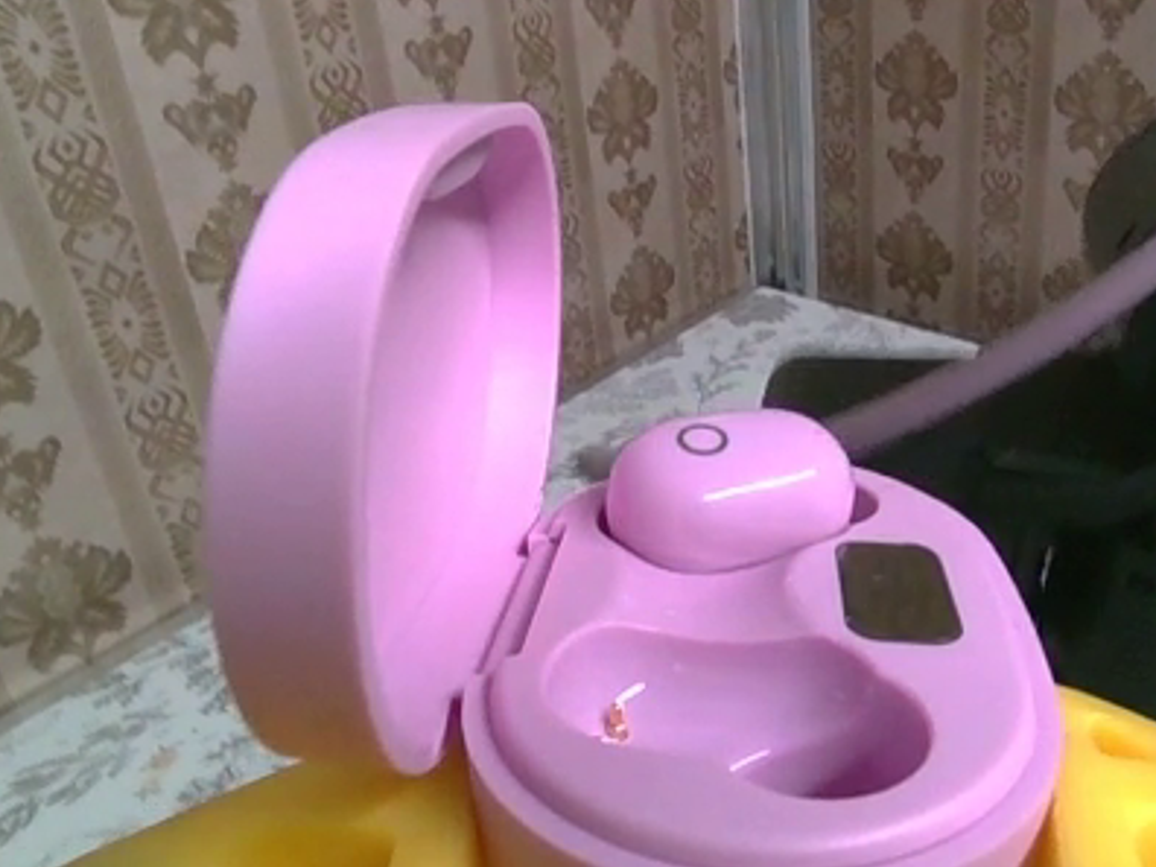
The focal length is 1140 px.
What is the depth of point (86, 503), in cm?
56.0
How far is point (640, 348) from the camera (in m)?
0.83
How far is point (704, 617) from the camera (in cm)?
8.2
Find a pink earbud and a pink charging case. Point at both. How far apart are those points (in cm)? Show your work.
Pink earbud: at (716, 494), depth ≈ 8.9 cm
Pink charging case: at (742, 687), depth ≈ 7.8 cm
Difference in the image plane ≈ 1.2 cm
Depth difference = 8.9 - 7.8 = 1.1 cm
Straight-line distance = √(difference in the image plane² + depth difference²) = √(1.2² + 1.1²) = 1.6 cm
